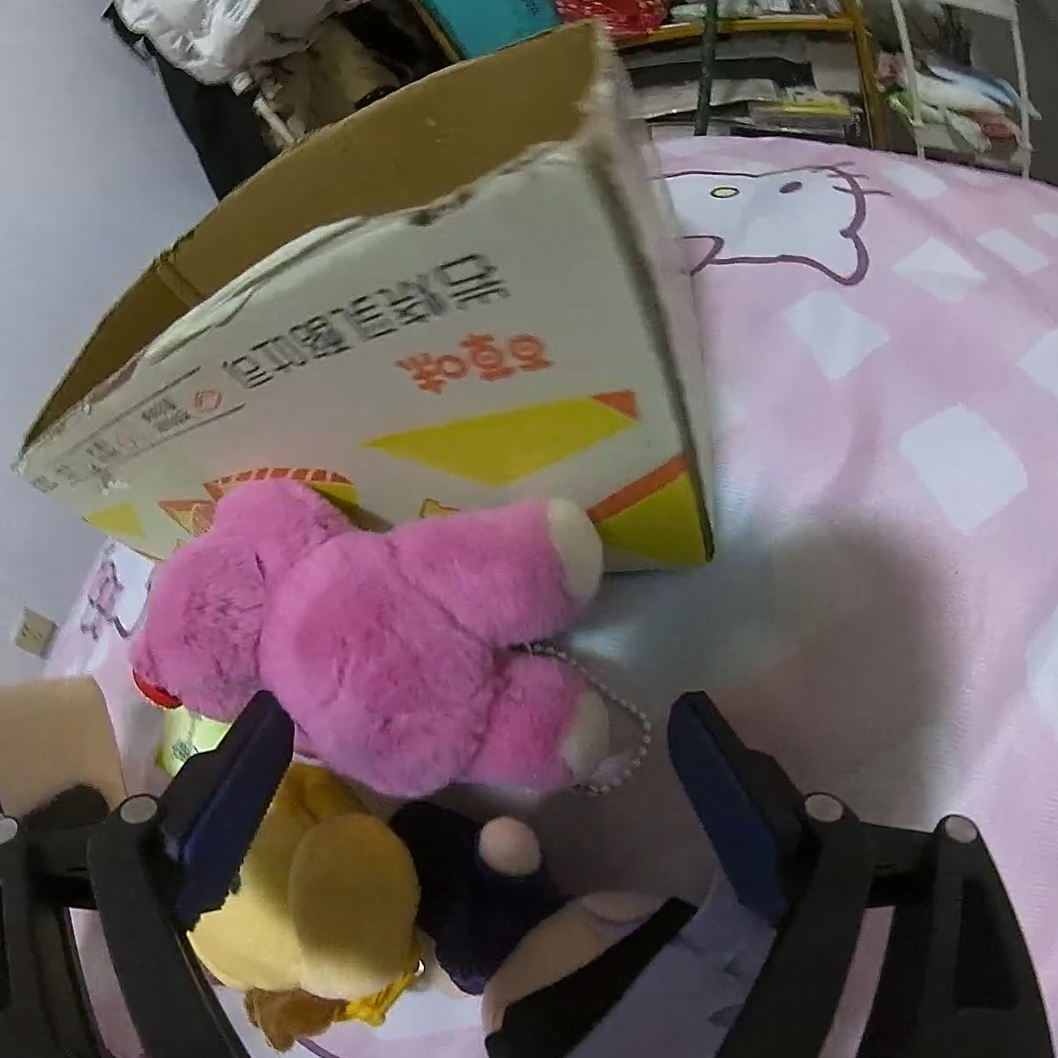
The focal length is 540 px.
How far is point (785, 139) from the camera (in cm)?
22.0
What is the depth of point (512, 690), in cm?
10.3
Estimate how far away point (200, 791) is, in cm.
7.3
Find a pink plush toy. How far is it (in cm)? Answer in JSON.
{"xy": [384, 641], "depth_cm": 9.6}
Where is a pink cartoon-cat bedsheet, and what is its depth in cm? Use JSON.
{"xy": [936, 613], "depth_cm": 9.8}
